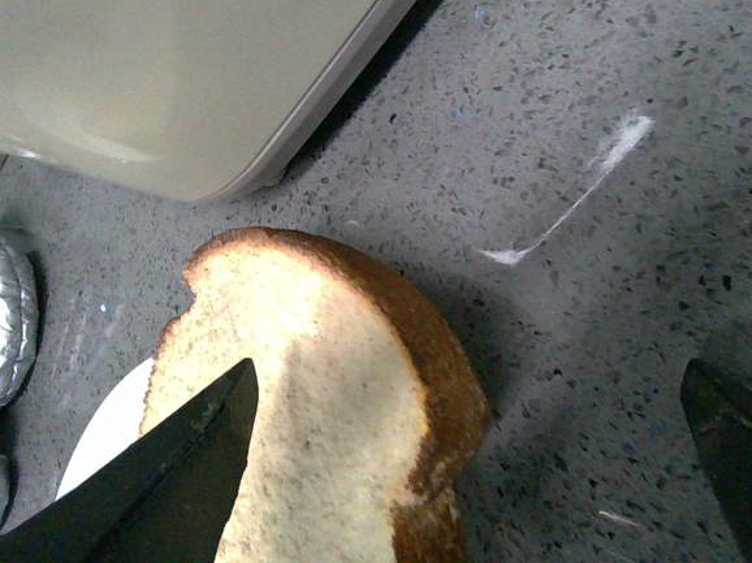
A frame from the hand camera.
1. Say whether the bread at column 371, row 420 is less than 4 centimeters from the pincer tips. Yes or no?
Yes.
